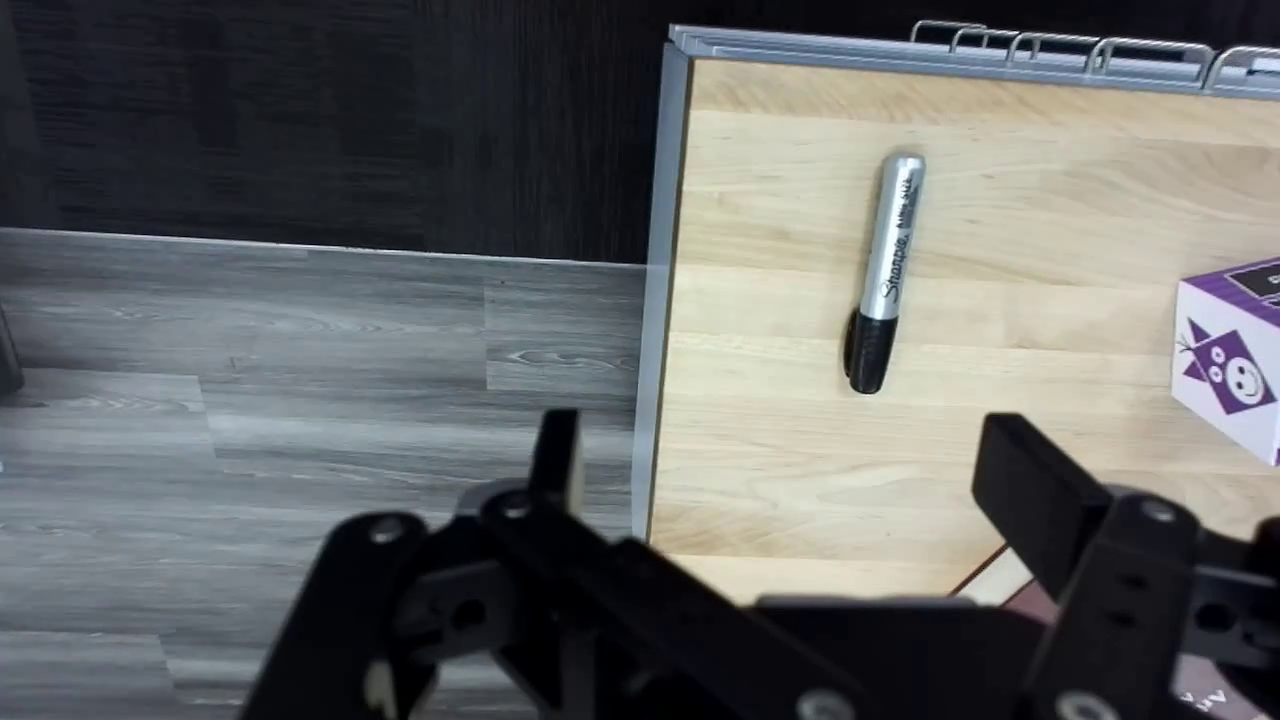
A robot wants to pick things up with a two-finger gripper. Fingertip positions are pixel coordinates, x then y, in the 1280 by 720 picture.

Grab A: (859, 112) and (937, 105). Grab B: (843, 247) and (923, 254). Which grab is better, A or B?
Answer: B

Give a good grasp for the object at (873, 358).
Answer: [[843, 272], [915, 277]]

